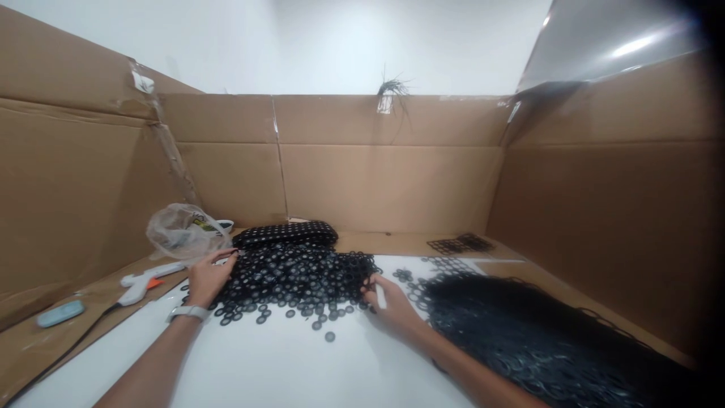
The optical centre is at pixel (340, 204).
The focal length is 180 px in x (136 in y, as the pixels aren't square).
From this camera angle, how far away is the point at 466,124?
55.3 cm

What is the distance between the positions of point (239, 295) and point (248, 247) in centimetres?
20.1

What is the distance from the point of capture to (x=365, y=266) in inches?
19.77

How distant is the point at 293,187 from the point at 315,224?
206 mm

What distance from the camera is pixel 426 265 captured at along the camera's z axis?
55.9cm

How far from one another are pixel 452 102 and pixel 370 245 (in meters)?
0.646

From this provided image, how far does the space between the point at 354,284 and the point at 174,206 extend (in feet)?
2.115

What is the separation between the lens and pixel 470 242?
696 millimetres

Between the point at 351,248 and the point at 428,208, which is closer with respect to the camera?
the point at 351,248

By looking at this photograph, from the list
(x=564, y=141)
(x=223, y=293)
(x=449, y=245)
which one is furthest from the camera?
(x=449, y=245)

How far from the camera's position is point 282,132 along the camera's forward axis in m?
0.580

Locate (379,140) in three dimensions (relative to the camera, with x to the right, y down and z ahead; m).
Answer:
(0.127, -0.276, 0.583)

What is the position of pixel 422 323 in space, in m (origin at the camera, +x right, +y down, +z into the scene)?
(0.138, 0.263, 0.299)

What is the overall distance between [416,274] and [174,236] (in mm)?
754

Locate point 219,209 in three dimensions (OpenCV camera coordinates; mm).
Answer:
(-522, 29, 774)

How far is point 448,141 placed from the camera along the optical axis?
0.579 meters

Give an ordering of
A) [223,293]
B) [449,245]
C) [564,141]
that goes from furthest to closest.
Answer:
[449,245]
[564,141]
[223,293]

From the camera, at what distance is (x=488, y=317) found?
356 mm

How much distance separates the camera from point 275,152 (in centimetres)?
61.7

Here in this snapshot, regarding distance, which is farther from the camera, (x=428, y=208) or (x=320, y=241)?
(x=428, y=208)

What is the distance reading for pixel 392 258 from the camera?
59.1cm

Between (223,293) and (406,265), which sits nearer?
(223,293)

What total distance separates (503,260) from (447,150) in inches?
20.08
